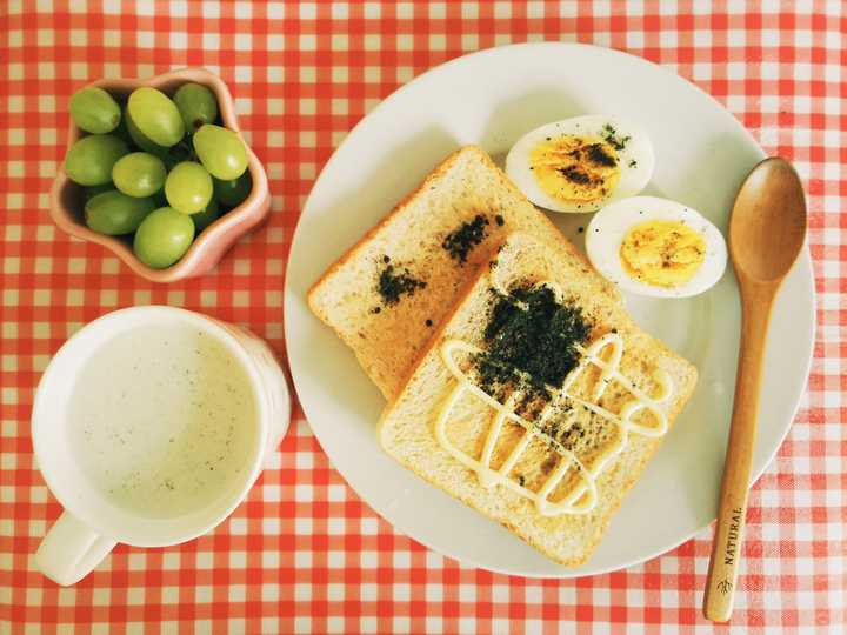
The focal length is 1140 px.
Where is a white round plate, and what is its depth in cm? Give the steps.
Pixel: (685, 325)
Edge pixels: (445, 66), (661, 550)
Apparent span = sqrt((661 - 445)^2 + (550 - 66)^2) = 530 px
Actual span ≈ 21.3 cm
Depth = focal length * actual span / apparent span = 1140 * 21.3 / 530 = 45.8 cm
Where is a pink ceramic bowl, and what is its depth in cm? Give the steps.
Pixel: (213, 233)
Edge pixels: (62, 228), (255, 155)
Apparent span = sqrt((255 - 62)^2 + (228 - 155)^2) = 206 px
Actual span ≈ 7.7 cm
Depth = focal length * actual span / apparent span = 1140 * 7.7 / 206 = 42.6 cm
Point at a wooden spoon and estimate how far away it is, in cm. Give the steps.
Pixel: (760, 285)
Edge pixels: (718, 620), (778, 158)
Apparent span = sqrt((778 - 718)^2 + (620 - 158)^2) = 466 px
Actual span ≈ 18.7 cm
Depth = focal length * actual span / apparent span = 1140 * 18.7 / 466 = 45.7 cm
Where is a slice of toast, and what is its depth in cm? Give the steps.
Pixel: (539, 456)
Edge pixels: (504, 525), (572, 252)
Apparent span = sqrt((572 - 504)^2 + (525 - 252)^2) = 281 px
Actual span ≈ 11.3 cm
Depth = focal length * actual span / apparent span = 1140 * 11.3 / 281 = 45.8 cm
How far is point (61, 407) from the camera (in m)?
0.41
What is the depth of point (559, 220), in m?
0.47
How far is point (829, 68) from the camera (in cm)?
48.0
